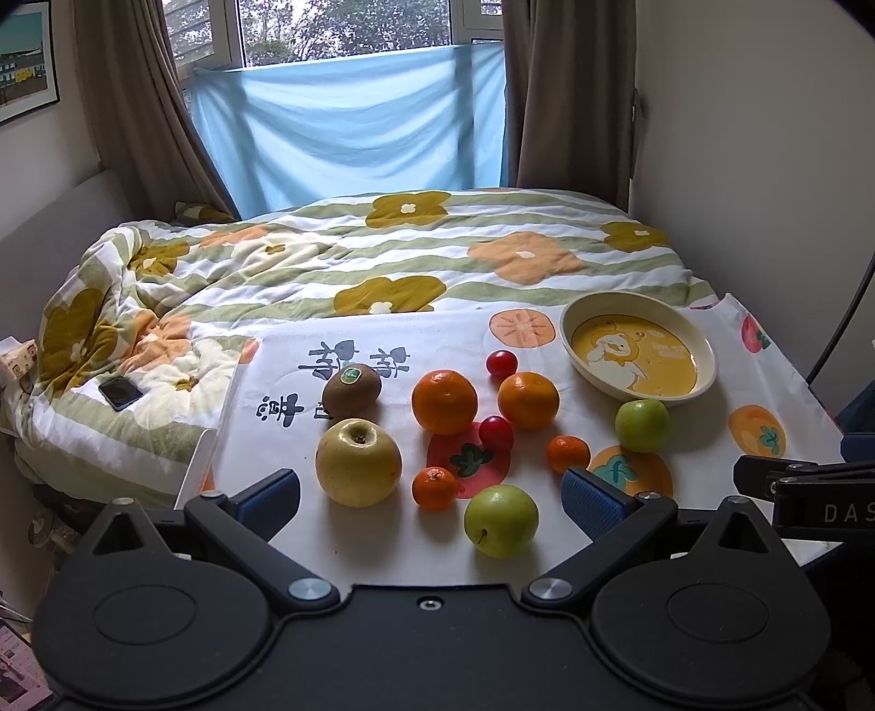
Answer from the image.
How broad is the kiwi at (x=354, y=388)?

~6.3 cm

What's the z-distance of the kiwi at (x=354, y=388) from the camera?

~39.5 cm

